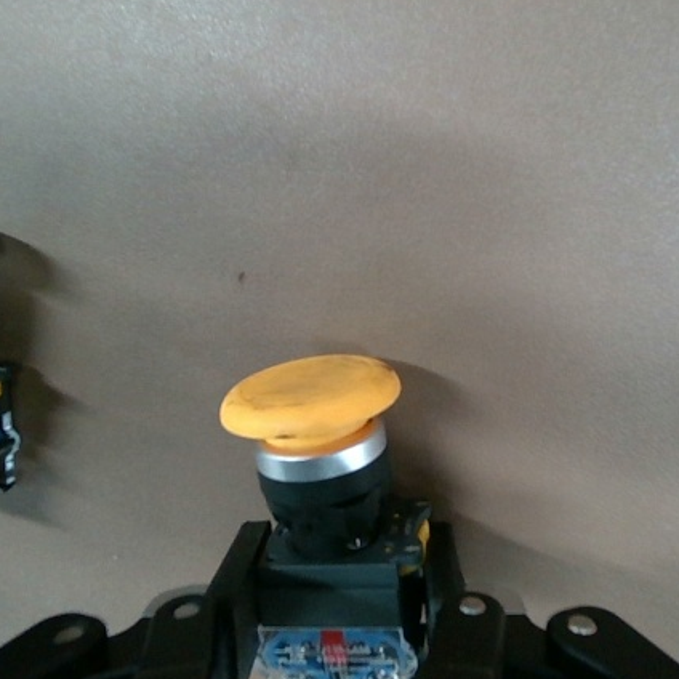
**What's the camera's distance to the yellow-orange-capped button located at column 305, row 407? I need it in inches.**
5.0 inches

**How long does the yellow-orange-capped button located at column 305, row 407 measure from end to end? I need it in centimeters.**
3.8 centimeters

